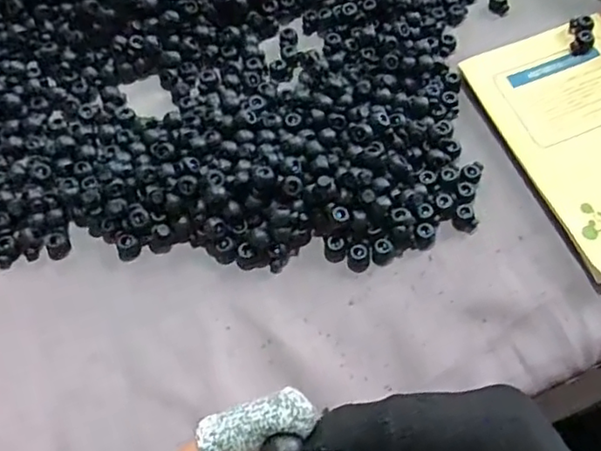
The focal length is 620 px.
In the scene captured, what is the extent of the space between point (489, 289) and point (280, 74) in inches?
9.58

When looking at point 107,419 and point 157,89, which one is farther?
point 157,89

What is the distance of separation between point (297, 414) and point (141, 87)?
0.37 m

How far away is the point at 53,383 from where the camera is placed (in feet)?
1.35

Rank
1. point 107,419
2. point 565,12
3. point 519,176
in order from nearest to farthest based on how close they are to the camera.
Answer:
1. point 107,419
2. point 519,176
3. point 565,12

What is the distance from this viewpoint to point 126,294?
0.44m

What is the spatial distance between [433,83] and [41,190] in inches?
12.05

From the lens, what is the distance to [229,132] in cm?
46.8

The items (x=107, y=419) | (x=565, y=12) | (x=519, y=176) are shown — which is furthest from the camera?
(x=565, y=12)

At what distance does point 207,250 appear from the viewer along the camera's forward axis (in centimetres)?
44.8

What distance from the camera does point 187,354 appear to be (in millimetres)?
414

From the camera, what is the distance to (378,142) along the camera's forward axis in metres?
0.45

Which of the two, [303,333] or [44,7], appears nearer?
[303,333]

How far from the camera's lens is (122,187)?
452mm

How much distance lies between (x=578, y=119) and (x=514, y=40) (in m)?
0.10

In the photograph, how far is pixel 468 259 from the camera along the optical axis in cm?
42.7

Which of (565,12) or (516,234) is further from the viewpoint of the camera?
(565,12)

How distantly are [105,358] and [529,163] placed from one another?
1.066 ft

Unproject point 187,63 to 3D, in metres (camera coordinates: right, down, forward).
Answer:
(-0.093, -0.136, 0.519)

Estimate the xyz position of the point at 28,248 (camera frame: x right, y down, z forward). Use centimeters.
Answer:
(-19.1, 1.5, 46.0)

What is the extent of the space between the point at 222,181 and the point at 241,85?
0.11 meters

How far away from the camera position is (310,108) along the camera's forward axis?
472 millimetres

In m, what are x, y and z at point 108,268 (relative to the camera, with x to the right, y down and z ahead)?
(-0.133, 0.029, 0.452)
